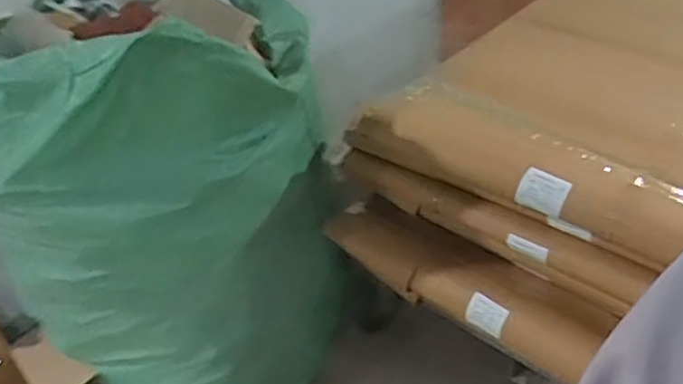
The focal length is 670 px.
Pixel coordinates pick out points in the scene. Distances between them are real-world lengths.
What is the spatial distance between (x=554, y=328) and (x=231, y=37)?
0.749m

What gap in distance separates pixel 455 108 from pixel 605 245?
347 millimetres

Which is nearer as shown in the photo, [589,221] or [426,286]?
[589,221]

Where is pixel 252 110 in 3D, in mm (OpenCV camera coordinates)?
(-137, -127, 1063)

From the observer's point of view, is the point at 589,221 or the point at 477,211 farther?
the point at 477,211

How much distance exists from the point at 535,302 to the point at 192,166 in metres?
0.655

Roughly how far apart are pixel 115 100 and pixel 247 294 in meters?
0.531

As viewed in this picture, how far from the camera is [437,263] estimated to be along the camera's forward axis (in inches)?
53.11

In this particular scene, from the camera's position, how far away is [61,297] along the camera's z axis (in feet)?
4.241

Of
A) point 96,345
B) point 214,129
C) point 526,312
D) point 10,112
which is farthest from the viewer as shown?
point 96,345

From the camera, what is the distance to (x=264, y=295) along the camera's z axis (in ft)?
4.611

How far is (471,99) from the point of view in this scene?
4.023 ft

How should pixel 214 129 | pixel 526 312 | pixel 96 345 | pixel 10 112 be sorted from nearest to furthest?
pixel 10 112
pixel 214 129
pixel 526 312
pixel 96 345

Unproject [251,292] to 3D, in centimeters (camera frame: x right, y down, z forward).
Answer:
(-18.4, 20.8, 137.7)

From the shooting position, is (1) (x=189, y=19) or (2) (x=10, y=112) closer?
(2) (x=10, y=112)

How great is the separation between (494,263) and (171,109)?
659mm

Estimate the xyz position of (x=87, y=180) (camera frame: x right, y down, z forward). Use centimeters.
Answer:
(-39.4, -1.6, 106.6)

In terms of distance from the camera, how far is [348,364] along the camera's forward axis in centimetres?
159.9

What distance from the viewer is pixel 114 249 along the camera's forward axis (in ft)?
3.831

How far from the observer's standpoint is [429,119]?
1164 millimetres

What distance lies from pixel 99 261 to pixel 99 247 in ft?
0.096

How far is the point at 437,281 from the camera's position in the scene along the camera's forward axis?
1.266 m

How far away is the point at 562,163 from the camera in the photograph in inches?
41.69
